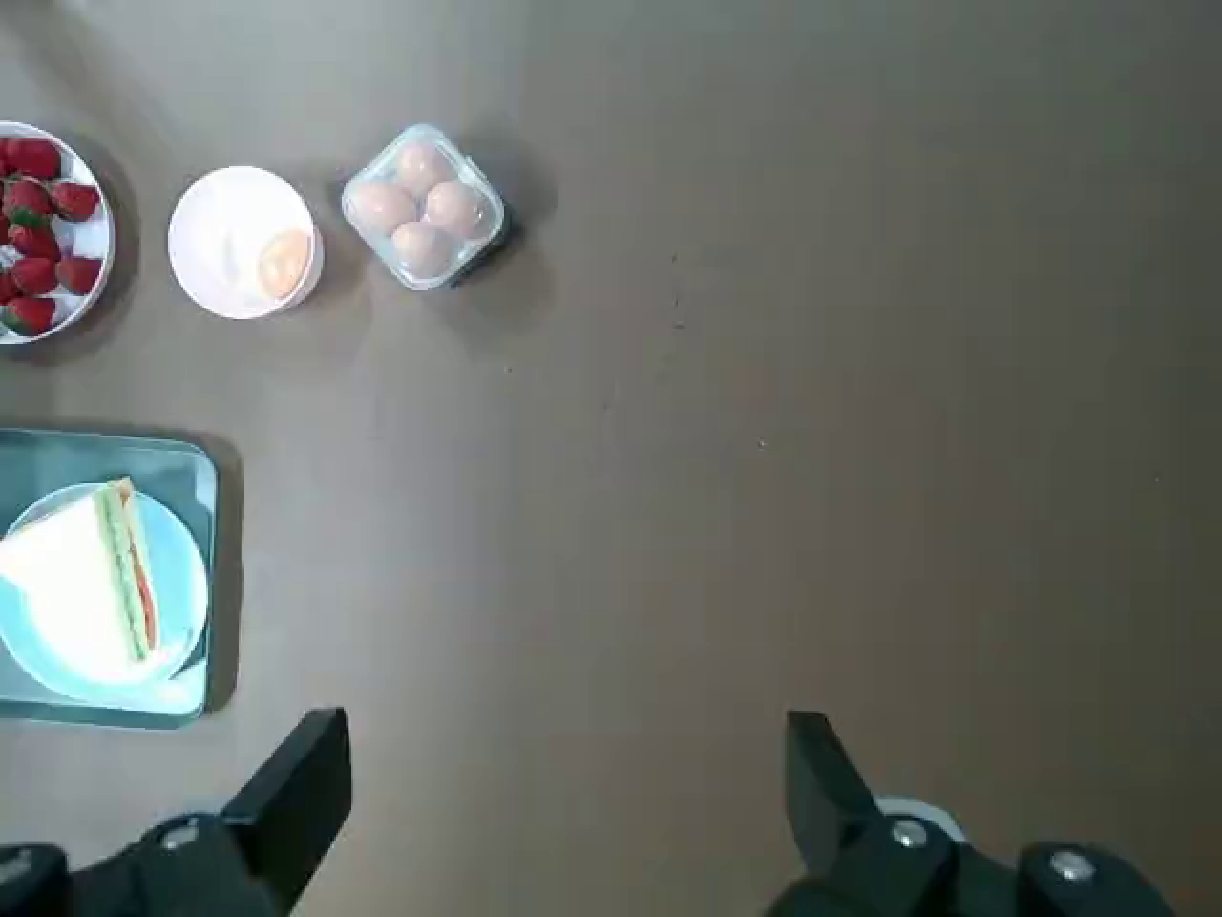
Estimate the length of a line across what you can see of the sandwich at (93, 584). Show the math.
Physical size: about 13.6 cm
Edges: (56, 511), (135, 664)
Apparent size = sqrt((135 - 56)^2 + (664 - 511)^2) = 172 px
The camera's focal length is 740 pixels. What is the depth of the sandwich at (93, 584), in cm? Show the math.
Depth = focal length * physical size / apparent size = 740 * 13.6 / 172 = 58.5 cm
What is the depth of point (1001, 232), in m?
0.593
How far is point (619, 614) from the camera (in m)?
0.622
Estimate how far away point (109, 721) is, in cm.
63.2
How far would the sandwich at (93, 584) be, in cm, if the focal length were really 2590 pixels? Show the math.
Depth = focal length * physical size / apparent size = 2590 * 13.6 / 172 = 204.8 cm
